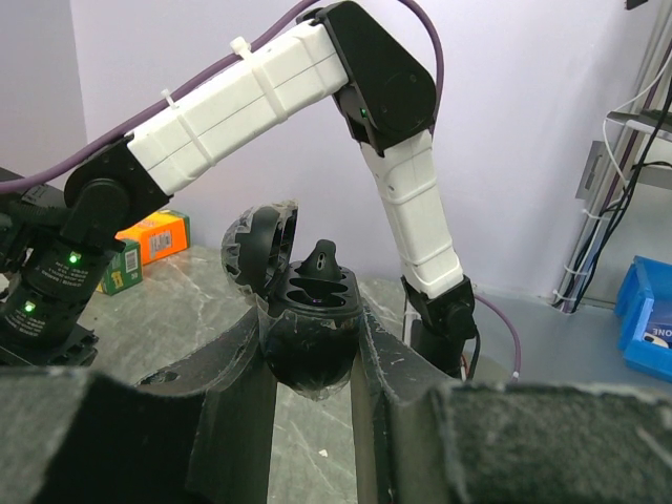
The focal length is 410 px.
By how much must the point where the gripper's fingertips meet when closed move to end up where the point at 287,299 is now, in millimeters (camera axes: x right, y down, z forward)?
(-8, -5, -33)

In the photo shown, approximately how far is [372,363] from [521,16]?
29.50 inches

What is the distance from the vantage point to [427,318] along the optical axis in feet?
1.633

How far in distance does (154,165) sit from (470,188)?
0.598 m

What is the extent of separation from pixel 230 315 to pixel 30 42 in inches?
23.55

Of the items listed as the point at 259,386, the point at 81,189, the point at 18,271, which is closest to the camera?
the point at 259,386

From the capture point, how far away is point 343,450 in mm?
436

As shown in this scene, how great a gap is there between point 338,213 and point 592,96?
0.479 m

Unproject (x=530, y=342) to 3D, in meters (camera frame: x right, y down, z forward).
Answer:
(0.315, 0.142, 0.656)

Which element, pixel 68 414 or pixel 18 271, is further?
pixel 18 271

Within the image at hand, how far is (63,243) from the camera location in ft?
1.050

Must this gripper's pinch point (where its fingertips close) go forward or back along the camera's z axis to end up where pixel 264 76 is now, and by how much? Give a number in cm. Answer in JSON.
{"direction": "forward", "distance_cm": 16.8}

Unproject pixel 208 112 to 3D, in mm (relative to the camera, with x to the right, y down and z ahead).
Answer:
(-97, -109, 314)

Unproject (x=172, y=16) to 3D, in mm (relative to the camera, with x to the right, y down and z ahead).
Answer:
(-294, -433, 738)

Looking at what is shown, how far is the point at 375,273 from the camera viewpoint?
858 mm

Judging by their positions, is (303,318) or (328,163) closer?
(303,318)

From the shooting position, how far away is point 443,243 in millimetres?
453

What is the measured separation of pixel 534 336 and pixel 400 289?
241mm

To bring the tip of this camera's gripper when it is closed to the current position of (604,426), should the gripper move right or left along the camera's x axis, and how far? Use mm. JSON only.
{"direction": "right", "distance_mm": 27}

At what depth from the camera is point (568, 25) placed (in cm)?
64.0

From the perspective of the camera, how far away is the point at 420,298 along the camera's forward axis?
1.602 ft

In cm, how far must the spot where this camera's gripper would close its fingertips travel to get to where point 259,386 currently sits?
5.7

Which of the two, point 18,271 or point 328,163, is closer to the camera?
point 18,271

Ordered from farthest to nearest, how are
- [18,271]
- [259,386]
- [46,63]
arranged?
[46,63] → [18,271] → [259,386]

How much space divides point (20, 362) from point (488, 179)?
720mm

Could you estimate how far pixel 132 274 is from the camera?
0.682 m

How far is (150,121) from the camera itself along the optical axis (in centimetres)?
31.4
